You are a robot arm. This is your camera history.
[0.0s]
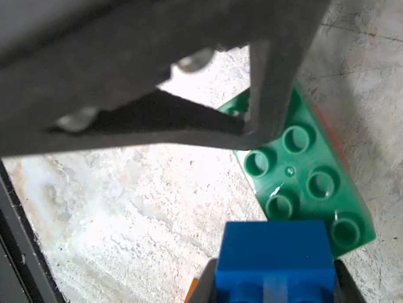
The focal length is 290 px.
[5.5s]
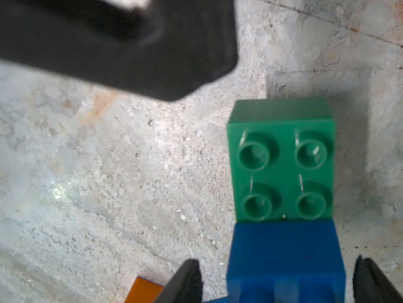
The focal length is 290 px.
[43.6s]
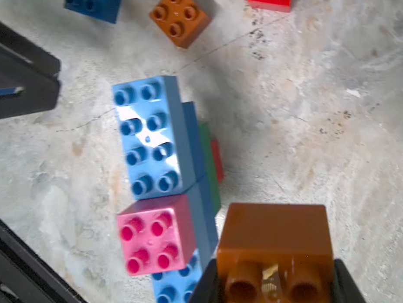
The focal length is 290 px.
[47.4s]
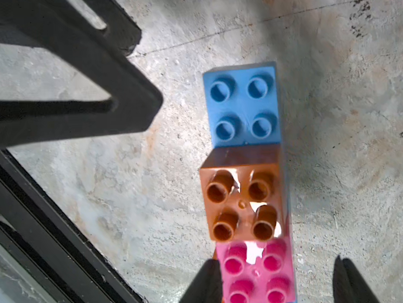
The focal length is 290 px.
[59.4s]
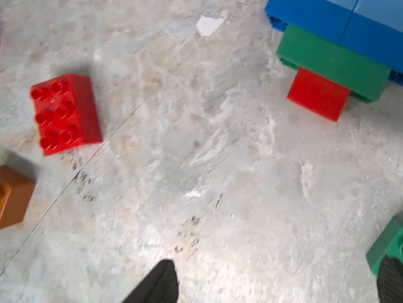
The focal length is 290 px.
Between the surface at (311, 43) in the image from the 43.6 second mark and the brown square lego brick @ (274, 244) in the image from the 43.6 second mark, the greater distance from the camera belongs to the surface at (311, 43) in the image from the 43.6 second mark.
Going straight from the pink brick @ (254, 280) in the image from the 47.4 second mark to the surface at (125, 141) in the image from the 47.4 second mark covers 143mm.
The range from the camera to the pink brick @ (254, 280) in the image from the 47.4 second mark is 130mm.
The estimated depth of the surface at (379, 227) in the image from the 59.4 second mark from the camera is 177mm.
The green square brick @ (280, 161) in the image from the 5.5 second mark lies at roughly 84mm from the camera.
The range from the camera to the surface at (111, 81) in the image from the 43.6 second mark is 263mm.
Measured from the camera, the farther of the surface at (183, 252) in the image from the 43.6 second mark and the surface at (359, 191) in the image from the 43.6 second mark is the surface at (359, 191) in the image from the 43.6 second mark.
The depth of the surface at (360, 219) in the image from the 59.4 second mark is 181mm.
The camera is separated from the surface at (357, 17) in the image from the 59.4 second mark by 142mm.
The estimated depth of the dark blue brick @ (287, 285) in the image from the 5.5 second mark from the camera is 79mm.
